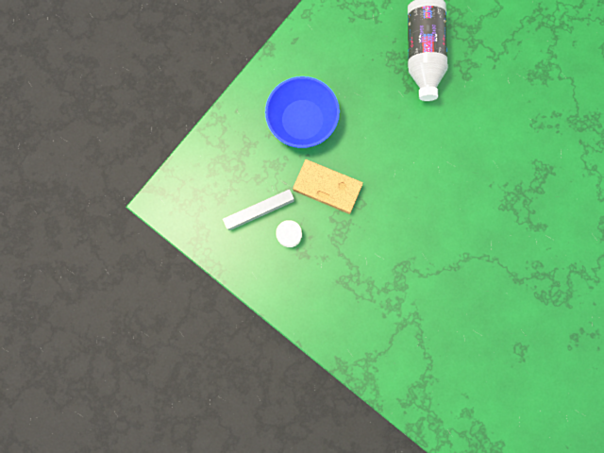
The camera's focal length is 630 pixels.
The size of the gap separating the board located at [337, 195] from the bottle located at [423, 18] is 7 inches.
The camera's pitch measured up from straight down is 9°.
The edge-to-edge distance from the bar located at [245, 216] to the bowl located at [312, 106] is 3 inches.
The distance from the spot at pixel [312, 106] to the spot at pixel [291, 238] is 9 inches.
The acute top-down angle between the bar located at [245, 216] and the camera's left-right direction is 25°.
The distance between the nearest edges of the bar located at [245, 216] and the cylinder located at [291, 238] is 1 inch.
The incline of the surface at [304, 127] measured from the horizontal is 0°.
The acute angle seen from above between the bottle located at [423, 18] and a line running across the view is 89°.
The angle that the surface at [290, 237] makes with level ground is 0°.
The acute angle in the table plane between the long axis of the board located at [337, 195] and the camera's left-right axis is 23°.
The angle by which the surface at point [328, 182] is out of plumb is 90°.
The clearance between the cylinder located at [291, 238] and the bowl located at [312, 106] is 5 inches.
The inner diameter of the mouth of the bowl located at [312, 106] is 4 inches.
